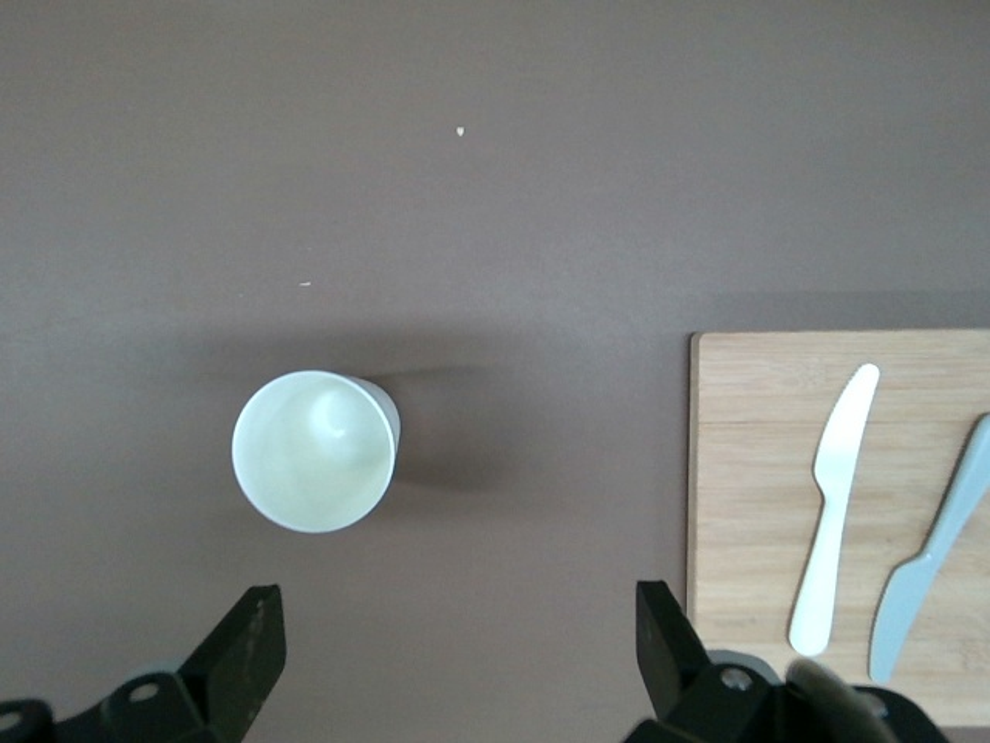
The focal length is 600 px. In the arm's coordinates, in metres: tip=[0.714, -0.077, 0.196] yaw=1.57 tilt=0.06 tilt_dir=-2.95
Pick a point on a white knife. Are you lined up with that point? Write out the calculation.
White knife: at (832, 511)
Where the gripper would land: (481, 456)
Error right in the picture ~ 0.204 m
Error up in the picture ~ -0.033 m
Picture right, in the arm's axes = (cos(yaw), sin(yaw)) = (cos(1.57), sin(1.57)) = (0.001, 1.000)
Picture up, in the arm's axes = (-sin(yaw), cos(yaw)) = (-1.000, 0.001)
Move = error right * picture right + error up * picture up = 0.204 * (0.001, 1.000) + (-0.033) * (-1.000, 0.001) = (0.033, 0.204) m
Goal = tip + move = (0.714, -0.077) + (0.033, 0.204) = (0.747, 0.127) m
Length of the move = sqrt(0.033**2 + 0.204**2) = 0.207 m
Lined up (within 0.02 m)? 0.207 >= 0.02, so no
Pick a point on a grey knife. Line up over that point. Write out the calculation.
Grey knife: at (933, 550)
Where the gripper would land: (481, 456)
Error right in the picture ~ 0.264 m
Error up in the picture ~ -0.057 m
Picture right, in the arm's axes = (cos(yaw), sin(yaw)) = (cos(1.57), sin(1.57)) = (0.001, 1.000)
Picture up, in the arm's axes = (-sin(yaw), cos(yaw)) = (-1.000, 0.001)
Move = error right * picture right + error up * picture up = 0.264 * (0.001, 1.000) + (-0.057) * (-1.000, 0.001) = (0.057, 0.264) m
Goal = tip + move = (0.714, -0.077) + (0.057, 0.264) = (0.771, 0.187) m
Length of the move = sqrt(0.057**2 + 0.264**2) = 0.270 m
Lined up before the move (within 0.02 m)? 0.270 >= 0.02, so no
